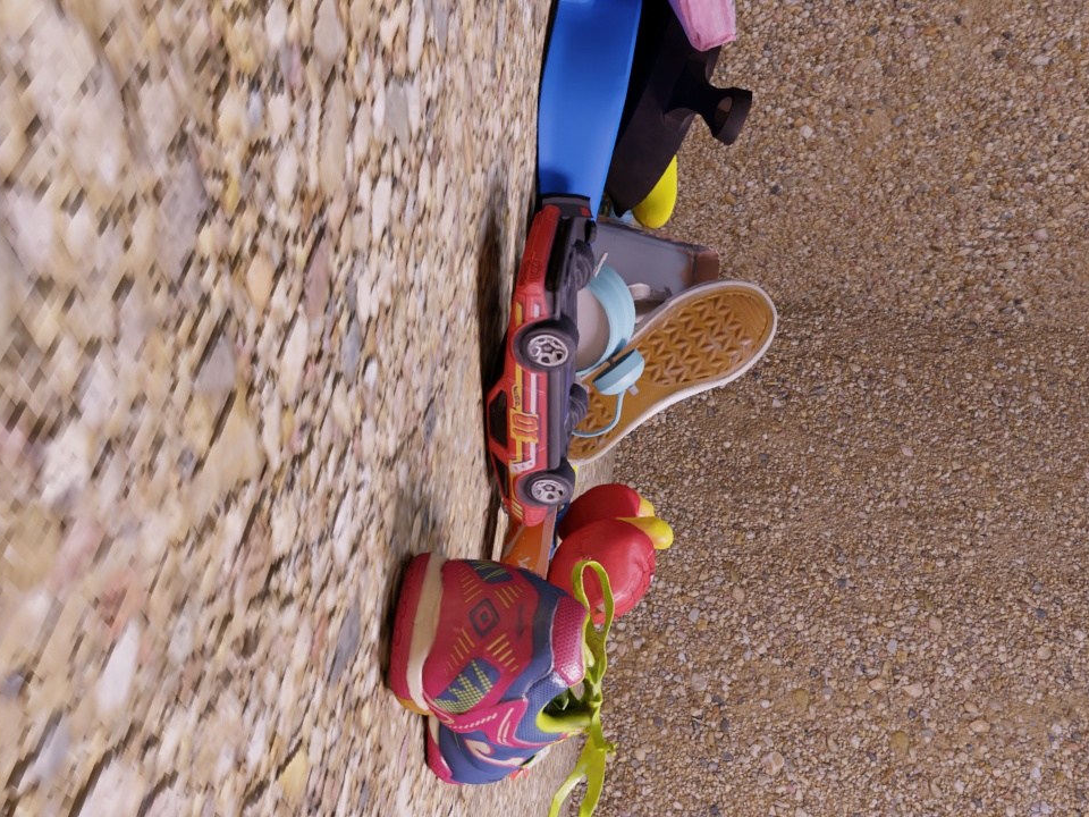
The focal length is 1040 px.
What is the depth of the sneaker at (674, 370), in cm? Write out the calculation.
Edge pixels: (569, 447), (776, 326)
Real size parallel to the image plane ≈ 20.5 cm
Size in the image = sqrt((776 - 569)^2 + (447 - 326)^2) = 240 px
Distance from the camera = focal length * real size / size in the image = 1040 * 20.5 / 240 = 88.8 cm
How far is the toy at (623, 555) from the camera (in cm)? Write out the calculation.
Edge pixels: (648, 500), (566, 591)
Real size parallel to the image plane ≈ 13.1 cm
Size in the image = sqrt((648 - 566)^2 + (591 - 500)^2) = 122 px
Distance from the camera = focal length * real size / size in the image = 1040 * 13.1 / 122 = 111.7 cm
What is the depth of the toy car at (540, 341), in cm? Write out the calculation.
Edge pixels: (570, 197), (518, 522)
Real size parallel to the image plane ≈ 18.6 cm
Size in the image = sqrt((570 - 518)^2 + (522 - 197)^2) = 329 px
Distance from the camera = focal length * real size / size in the image = 1040 * 18.6 / 329 = 58.8 cm
